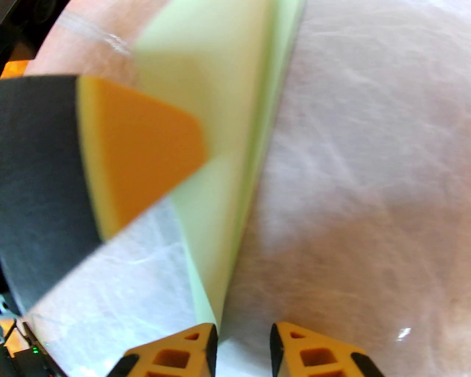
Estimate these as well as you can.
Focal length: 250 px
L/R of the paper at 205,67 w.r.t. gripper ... left
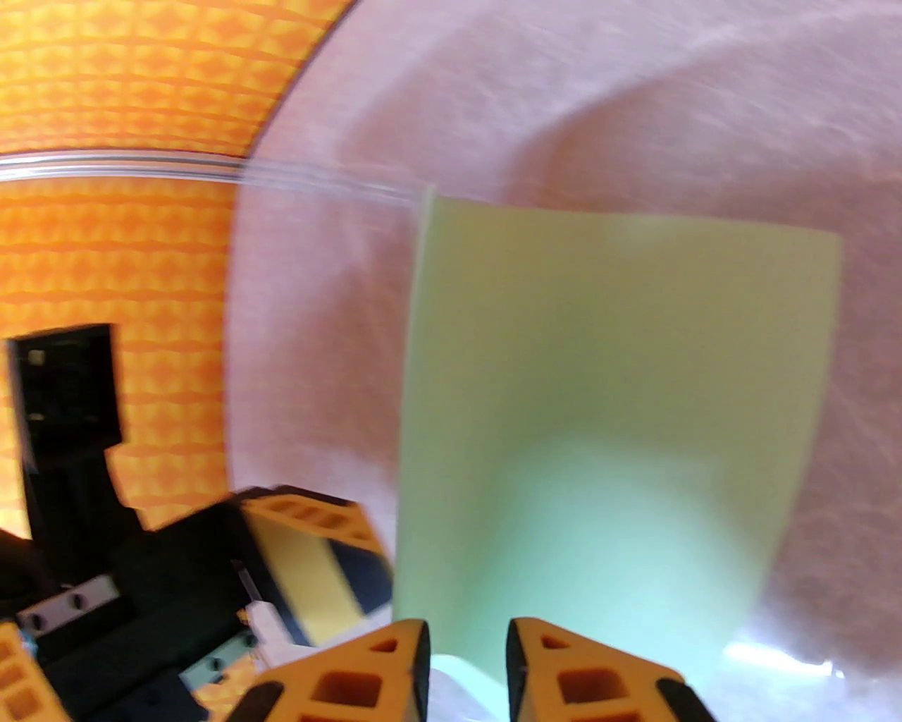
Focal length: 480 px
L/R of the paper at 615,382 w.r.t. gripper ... right
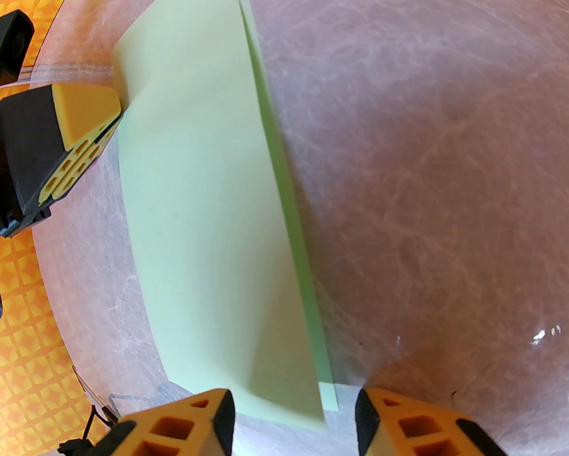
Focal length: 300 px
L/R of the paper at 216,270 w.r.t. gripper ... left
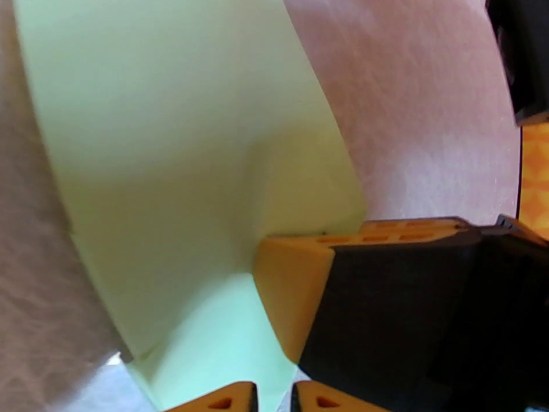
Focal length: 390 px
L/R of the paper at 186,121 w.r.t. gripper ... left
